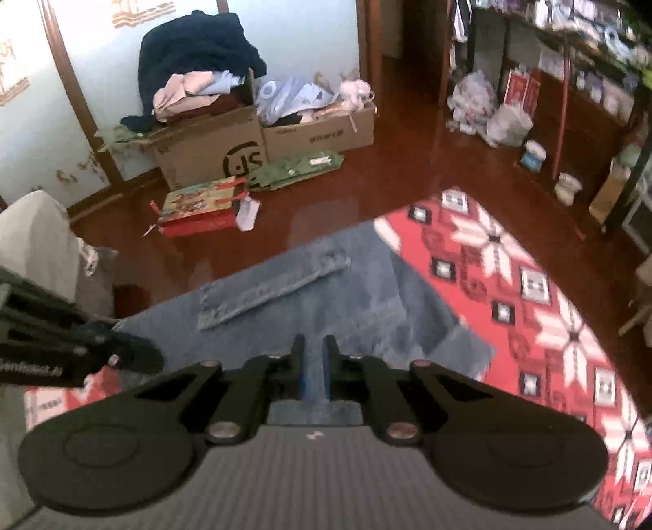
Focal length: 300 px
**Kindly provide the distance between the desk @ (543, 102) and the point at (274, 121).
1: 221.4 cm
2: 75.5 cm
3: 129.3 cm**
3: 129.3 cm

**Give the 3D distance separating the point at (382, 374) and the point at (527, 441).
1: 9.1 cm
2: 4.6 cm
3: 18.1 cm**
2: 4.6 cm

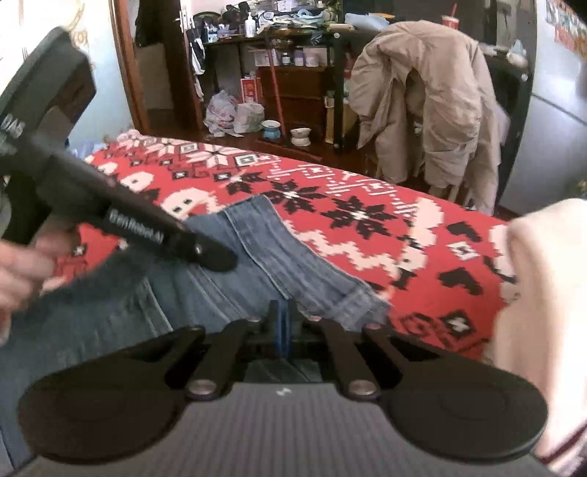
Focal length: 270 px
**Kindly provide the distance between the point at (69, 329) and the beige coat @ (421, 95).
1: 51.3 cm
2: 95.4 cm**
2: 95.4 cm

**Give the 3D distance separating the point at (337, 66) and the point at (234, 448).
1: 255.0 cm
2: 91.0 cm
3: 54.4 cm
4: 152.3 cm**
4: 152.3 cm

